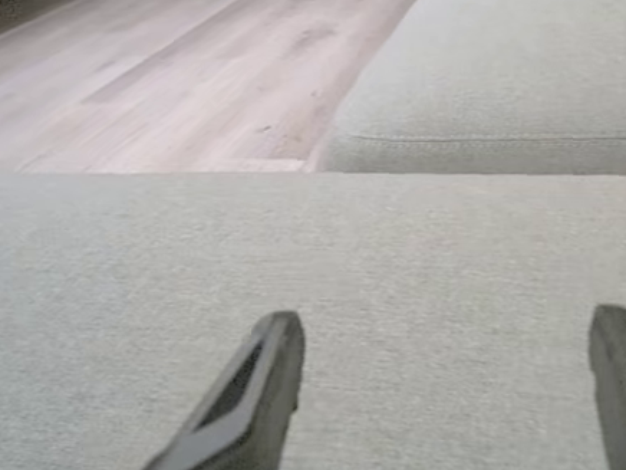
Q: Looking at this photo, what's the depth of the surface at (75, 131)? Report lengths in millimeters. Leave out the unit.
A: 1771
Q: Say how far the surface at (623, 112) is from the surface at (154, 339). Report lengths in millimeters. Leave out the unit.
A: 420
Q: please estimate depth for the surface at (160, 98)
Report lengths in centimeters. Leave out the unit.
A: 185.7
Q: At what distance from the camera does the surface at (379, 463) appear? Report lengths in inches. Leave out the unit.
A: 9.9
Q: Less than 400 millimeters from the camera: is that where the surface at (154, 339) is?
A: yes
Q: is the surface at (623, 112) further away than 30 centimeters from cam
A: yes
